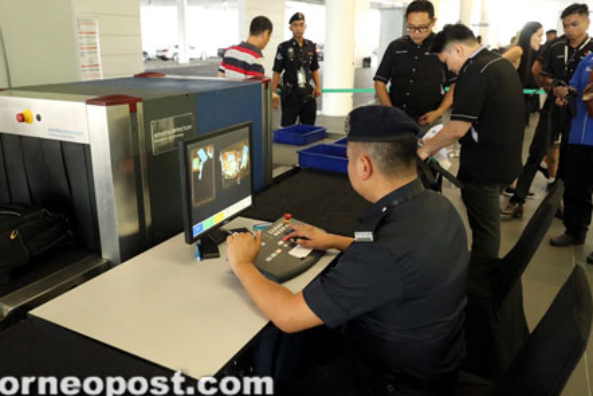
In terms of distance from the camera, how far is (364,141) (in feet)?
3.98

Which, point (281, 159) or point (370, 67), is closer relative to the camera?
point (281, 159)

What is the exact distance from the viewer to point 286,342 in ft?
5.94

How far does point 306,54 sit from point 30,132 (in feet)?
11.6

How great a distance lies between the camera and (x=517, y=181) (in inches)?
160

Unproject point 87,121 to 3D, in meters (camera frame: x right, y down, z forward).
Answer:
(-0.63, -0.23, 1.40)

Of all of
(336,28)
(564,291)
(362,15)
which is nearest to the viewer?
(564,291)

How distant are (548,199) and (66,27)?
2219 millimetres

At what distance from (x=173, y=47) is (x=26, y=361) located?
2595 cm

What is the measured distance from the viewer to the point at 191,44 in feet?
84.2

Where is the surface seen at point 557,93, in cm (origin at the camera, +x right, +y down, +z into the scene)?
(182, -73, 343)

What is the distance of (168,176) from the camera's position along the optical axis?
1.66 meters

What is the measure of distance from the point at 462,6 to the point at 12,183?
1610 centimetres

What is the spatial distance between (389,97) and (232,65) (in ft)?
4.26

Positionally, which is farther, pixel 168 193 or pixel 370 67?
pixel 370 67

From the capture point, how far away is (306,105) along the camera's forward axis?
4790 mm

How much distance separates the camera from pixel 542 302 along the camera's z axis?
2.67 meters

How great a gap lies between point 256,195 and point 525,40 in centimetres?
473

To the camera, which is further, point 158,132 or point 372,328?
point 158,132

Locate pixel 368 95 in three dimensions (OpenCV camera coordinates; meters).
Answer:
(1.67, -2.39, 11.23)

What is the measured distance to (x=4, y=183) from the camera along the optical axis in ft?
5.54

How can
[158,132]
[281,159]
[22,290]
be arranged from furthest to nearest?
[281,159]
[158,132]
[22,290]

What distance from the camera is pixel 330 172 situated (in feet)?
8.20
